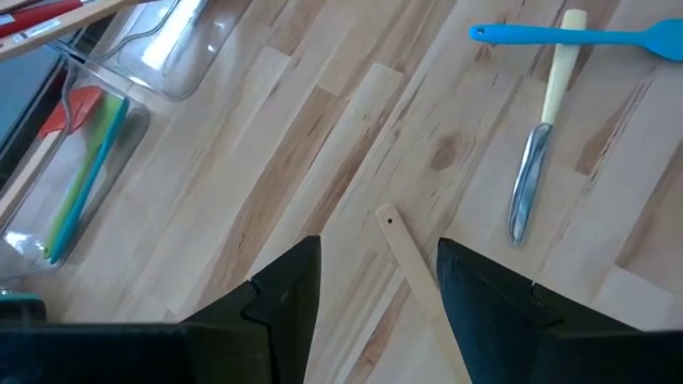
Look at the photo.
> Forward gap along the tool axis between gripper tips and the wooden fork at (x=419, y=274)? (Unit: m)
0.164m along the approach axis.
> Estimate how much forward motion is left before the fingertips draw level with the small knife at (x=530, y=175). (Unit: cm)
Around 18.7cm to go.
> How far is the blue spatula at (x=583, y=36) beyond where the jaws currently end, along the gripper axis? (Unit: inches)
About 8.8in, forward only.
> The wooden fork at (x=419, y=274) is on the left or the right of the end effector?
My answer: right.
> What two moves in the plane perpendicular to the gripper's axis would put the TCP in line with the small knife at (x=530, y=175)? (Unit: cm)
Aligning the claw with the small knife at (x=530, y=175) in the gripper frame takes 14.9cm to the right and 2.9cm down.
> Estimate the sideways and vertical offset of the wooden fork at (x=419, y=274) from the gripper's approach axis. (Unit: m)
Move the gripper 0.056m to the right and 0.113m down.
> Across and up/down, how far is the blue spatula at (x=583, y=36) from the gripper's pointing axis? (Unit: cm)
Shift 19.2cm to the right and 8.3cm up.
